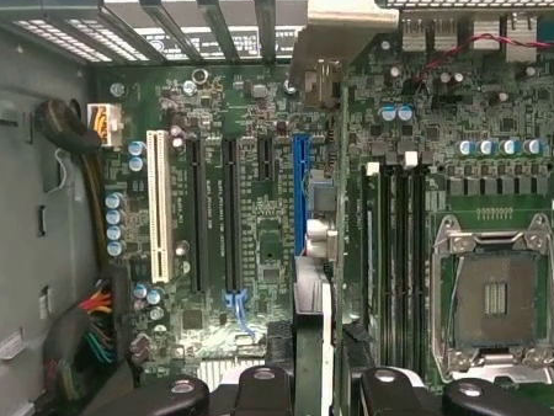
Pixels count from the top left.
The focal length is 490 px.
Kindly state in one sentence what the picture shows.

The picture shows the inside of an open computer case, with a robotic or hand-held gripper at an upright card above the motherboard.

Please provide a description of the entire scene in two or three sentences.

The photo looks down into an open computer case containing a green circuit board with expansion slots, memory slots, capacitors and a processor socket. Black gripper parts at the bottom edge reach toward an upright expansion card with a metal bracket near the middle of the board. Bundled cables, including some with orange and green wires, lie along the left side of the case.

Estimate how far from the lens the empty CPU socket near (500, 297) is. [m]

Maybe 0.290 meters.

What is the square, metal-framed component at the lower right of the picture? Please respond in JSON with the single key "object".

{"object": "processor socket"}

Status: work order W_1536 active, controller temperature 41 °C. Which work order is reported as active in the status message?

Work order W_1536

